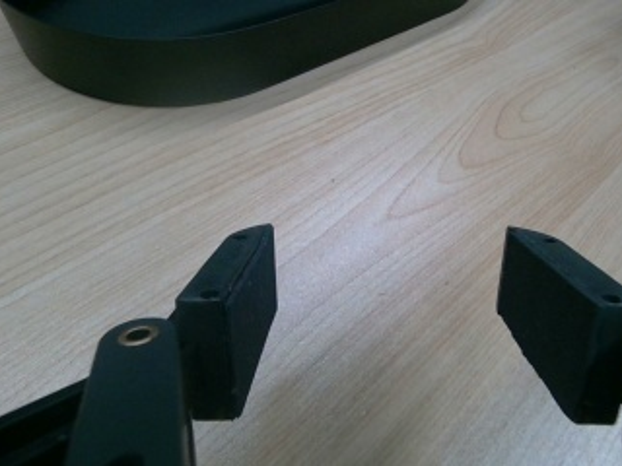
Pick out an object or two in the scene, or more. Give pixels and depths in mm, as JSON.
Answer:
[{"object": "tray wall", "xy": [218, 66], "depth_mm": 182}]

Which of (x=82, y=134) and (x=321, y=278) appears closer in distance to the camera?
(x=321, y=278)

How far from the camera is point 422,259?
145 mm

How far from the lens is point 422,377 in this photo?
0.120 metres

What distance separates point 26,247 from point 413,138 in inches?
5.95

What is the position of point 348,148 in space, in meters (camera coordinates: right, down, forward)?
(0.016, -0.036, 0.179)

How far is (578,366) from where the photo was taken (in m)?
0.066

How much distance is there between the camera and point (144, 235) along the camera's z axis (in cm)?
14.9

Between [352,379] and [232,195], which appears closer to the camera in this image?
[352,379]

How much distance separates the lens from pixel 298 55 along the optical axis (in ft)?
0.660

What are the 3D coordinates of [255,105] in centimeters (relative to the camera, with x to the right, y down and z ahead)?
(-2.5, -5.8, 19.4)

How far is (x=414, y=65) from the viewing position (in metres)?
0.221

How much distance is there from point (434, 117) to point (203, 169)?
0.352 ft

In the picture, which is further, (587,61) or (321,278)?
(587,61)

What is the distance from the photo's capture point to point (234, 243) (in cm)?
9.1

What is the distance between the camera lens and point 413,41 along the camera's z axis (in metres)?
0.235

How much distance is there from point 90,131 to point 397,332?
0.147 meters

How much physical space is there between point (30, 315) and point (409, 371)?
11.3 cm
